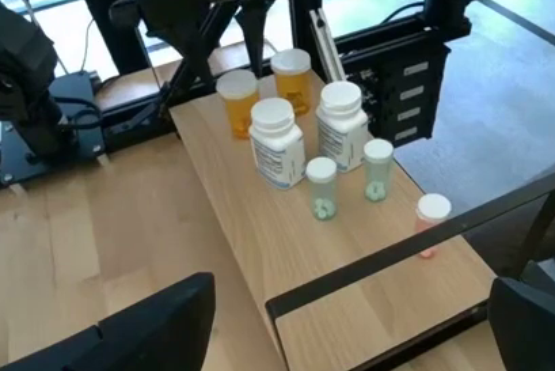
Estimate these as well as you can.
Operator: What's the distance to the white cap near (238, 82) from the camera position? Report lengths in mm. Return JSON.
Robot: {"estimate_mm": 470}
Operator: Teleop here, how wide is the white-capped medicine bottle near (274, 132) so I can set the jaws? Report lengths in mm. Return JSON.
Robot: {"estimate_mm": 51}
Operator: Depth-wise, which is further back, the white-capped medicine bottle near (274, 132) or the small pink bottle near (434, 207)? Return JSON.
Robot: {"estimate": "white-capped medicine bottle"}
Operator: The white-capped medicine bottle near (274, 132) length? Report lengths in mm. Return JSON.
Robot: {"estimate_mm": 90}
